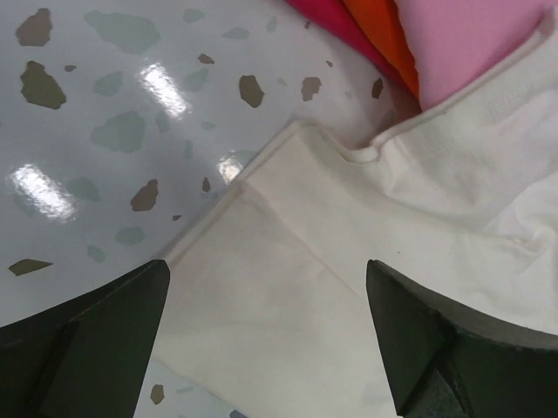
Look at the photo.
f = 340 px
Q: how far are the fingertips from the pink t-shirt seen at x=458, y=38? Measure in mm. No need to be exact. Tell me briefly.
Right now, the pink t-shirt seen at x=458, y=38 is 143 millimeters from the gripper tips.
